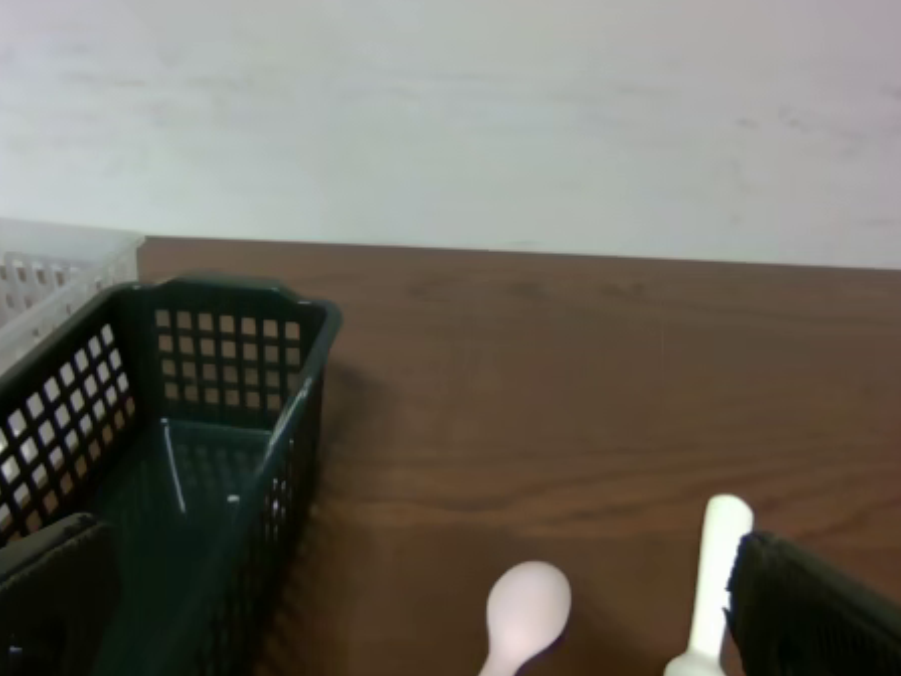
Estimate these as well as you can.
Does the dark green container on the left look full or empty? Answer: It looks empty
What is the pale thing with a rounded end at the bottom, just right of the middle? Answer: It looks like a pale pinkish spoon, partly cut off by the edge of the picture.
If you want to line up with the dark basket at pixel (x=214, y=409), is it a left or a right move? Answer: With the gripper as reference, the dark basket at pixel (x=214, y=409) sits to the left.
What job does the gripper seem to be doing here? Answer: Probably picking up or tidying utensils
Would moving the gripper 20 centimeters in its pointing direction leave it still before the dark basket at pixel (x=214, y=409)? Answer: Yes
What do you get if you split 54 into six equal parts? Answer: Each part is 9.
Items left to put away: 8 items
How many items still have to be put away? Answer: 8 items
